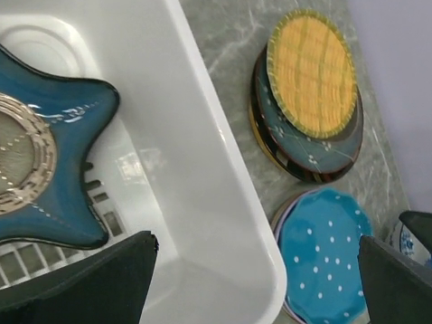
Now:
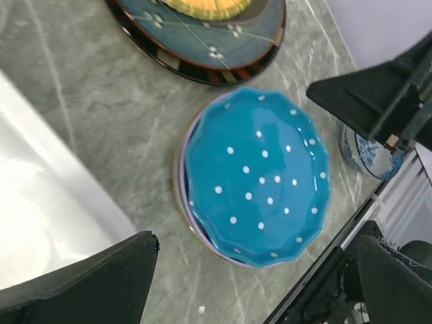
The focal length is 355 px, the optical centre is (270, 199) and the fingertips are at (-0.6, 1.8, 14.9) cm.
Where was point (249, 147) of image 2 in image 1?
[322, 232]
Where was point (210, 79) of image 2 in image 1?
[305, 176]
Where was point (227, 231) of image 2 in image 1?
[296, 293]
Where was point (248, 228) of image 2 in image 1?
[311, 295]
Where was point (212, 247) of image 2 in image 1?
[285, 303]
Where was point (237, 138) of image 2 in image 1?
[315, 223]
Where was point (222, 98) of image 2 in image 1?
[312, 192]
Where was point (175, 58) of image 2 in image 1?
[286, 158]
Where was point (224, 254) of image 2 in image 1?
[293, 310]
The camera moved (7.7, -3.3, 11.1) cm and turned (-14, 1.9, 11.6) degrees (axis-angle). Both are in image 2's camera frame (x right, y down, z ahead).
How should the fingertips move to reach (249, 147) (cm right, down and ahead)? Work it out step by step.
Same point in image 1: (322, 232)
Lens distortion: small
With the camera's turn undone = (322, 232) rotated by (14, -1.9, -11.6) degrees = (307, 135)
Shift in x = 307 - 249 = 58 px
Pixels from centre = 307 - 270 = 37 px
Depth = (focal length * move right - pixels from centre * move ahead) / shift = (355 * 7.7 - 37 * 11.1) / 58 = (2733.5 - 410.7) / 58 = 2322.8 / 58 = 40.0 cm
Right of the camera = (x - centre x) * depth / focal length = (249 - 270) * 40.0 / 355 = -2.4 cm
Down from the camera = (y - centre y) * depth / focal length = (147 - 199) * 40.0 / 355 = -5.9 cm
From the fingertips = (right, down, depth) - fingertips = (-2.4, -5.9, 40.0) - (-0.6, 1.8, 14.9) = (-1.8, -7.7, 25.1) cm
If I closed now, would that point be between the fingertips? no
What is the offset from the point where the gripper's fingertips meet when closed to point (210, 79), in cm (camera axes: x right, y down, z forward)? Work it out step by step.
Same point in image 1: (305, 176)
Lens distortion: small
With the camera's turn undone = (305, 176) rotated by (14, -1.9, -11.6) degrees = (280, 81)
Shift in x = 280 - 210 = 70 px
Pixels from centre = 280 - 270 = 10 px
Depth = (focal length * move right - pixels from centre * move ahead) / shift = (355 * 7.7 - 10 * 11.1) / 70 = (2733.5 - 111) / 70 = 2622.5 / 70 = 37.5 cm
Right of the camera = (x - centre x) * depth / focal length = (210 - 270) * 37.5 / 355 = -6.3 cm
Down from the camera = (y - centre y) * depth / focal length = (79 - 199) * 37.5 / 355 = -12.7 cm
From the fingertips = (right, down, depth) - fingertips = (-6.3, -12.7, 37.5) - (-0.6, 1.8, 14.9) = (-5.7, -14.5, 22.6) cm
If I closed now, would that point be between the fingertips? no
